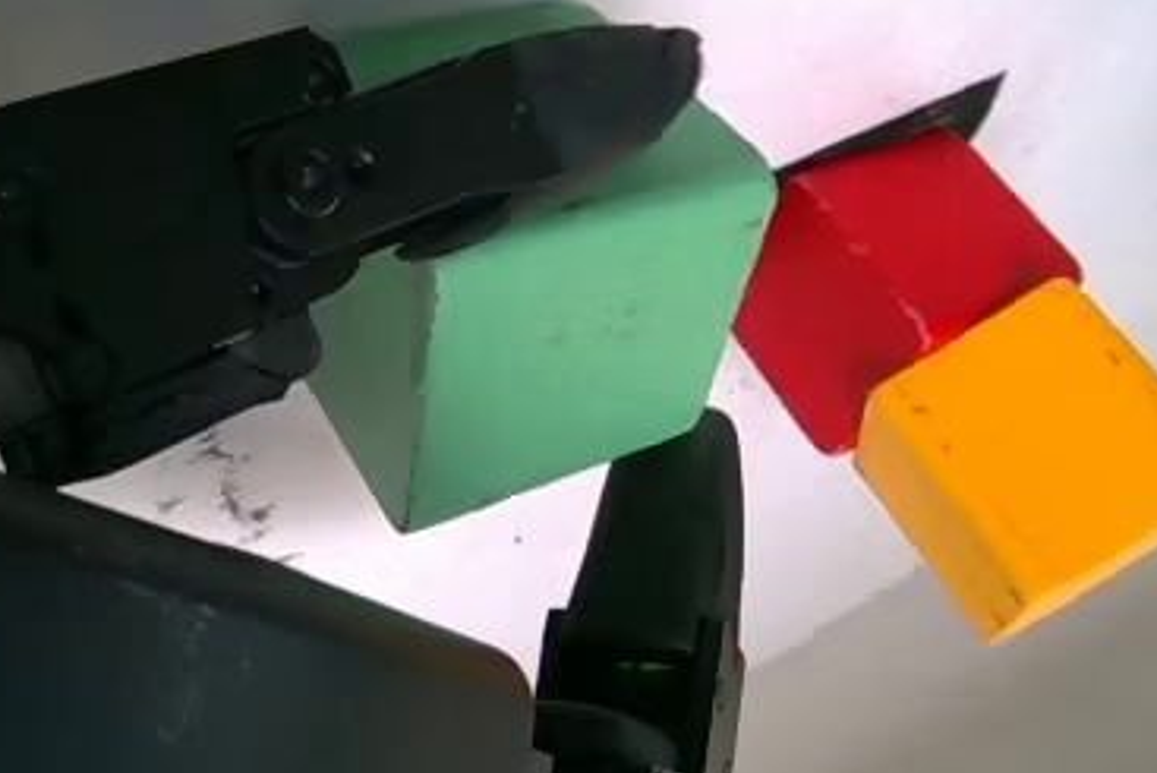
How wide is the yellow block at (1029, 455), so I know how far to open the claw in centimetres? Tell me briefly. The yellow block at (1029, 455) has a width of 5.2 centimetres.
